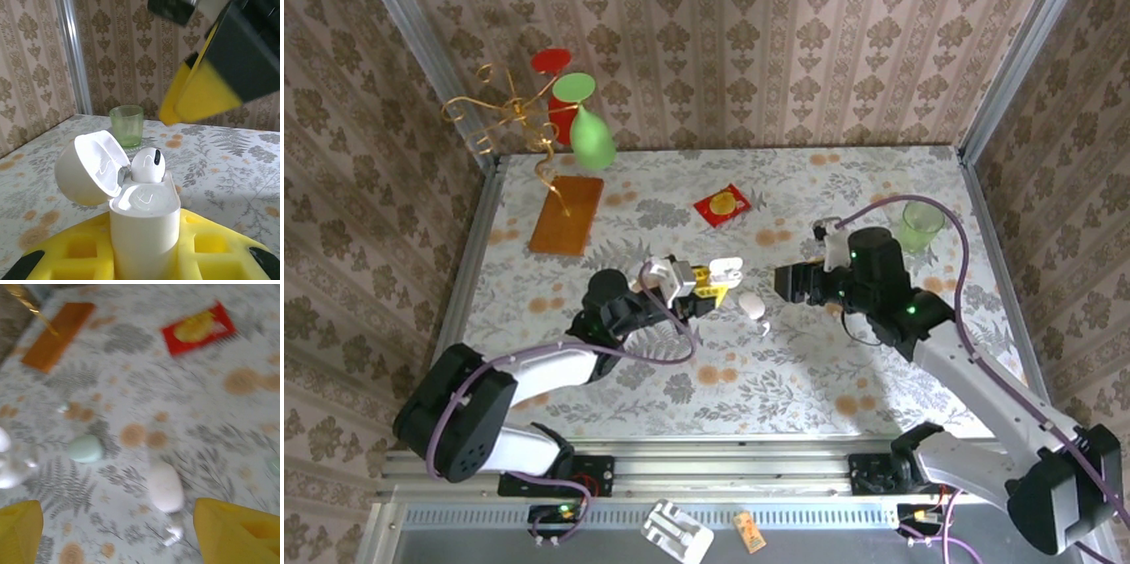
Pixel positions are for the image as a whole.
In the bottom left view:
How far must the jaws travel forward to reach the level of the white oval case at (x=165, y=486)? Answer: 14.4 cm.
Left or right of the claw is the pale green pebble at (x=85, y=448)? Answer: Left.
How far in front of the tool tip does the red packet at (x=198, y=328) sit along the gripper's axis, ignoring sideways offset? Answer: 32.9 cm.
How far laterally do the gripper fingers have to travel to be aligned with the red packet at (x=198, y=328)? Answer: Right 13.7 cm.
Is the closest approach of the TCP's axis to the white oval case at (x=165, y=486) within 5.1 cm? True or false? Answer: False.
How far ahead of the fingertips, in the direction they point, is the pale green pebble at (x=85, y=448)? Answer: 23.6 cm.
